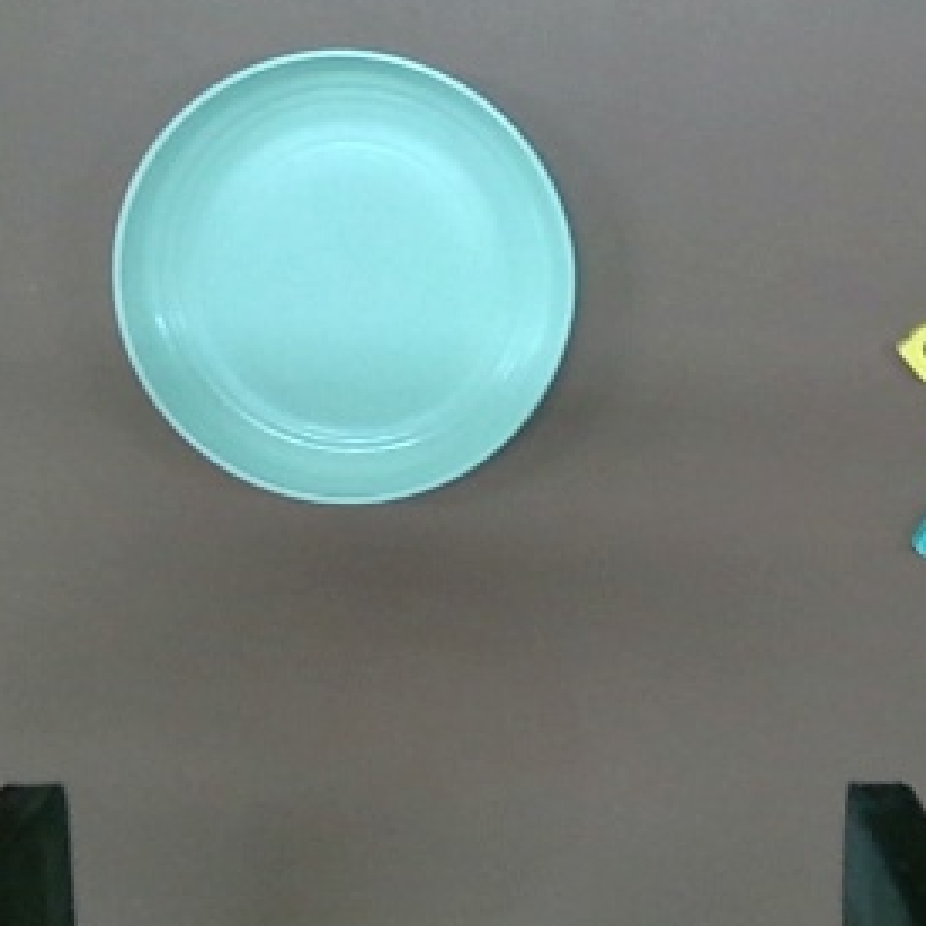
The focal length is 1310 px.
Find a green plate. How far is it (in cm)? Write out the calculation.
Pixel: (343, 278)
Edges: (113, 278), (576, 278)
Size in the image = 576 - 113 = 463 px
True size ≈ 19.9 cm
Depth = focal length · true size / size in the image = 1310 · 19.9 / 463 = 56.3 cm
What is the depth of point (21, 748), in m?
0.63
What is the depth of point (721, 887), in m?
0.65
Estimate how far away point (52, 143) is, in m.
0.58
